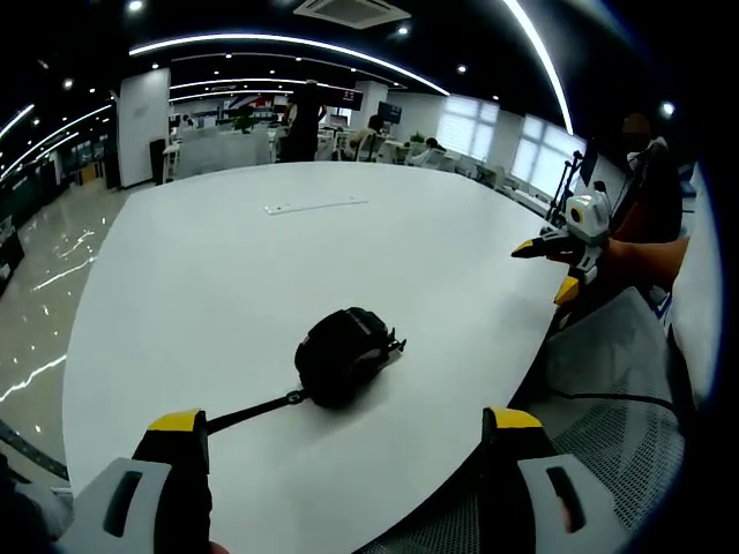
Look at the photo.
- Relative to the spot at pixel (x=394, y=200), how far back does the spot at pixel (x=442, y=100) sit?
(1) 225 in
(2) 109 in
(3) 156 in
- (3) 156 in
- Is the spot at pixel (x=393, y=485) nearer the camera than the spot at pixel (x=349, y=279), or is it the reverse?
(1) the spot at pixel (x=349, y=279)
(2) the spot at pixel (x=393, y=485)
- (2) the spot at pixel (x=393, y=485)
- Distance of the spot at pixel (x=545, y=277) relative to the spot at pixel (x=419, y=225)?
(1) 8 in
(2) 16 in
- (2) 16 in
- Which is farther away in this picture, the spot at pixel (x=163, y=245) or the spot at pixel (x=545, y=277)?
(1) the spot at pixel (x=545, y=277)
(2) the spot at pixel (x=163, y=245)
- (1) the spot at pixel (x=545, y=277)
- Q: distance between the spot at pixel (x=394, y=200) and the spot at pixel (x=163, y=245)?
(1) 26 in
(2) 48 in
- (1) 26 in
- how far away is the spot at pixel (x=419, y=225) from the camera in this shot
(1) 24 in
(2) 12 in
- (1) 24 in
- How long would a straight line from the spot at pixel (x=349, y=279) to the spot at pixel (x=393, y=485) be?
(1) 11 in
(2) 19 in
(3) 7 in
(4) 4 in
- (1) 11 in
